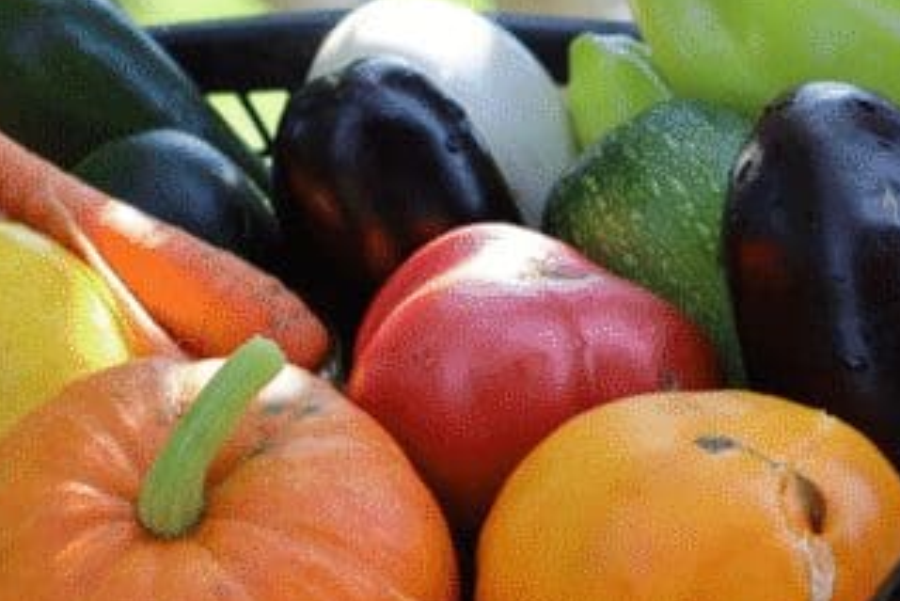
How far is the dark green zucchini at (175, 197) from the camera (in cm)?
107.8
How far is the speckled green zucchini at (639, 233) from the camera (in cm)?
104.2
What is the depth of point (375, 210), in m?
1.054
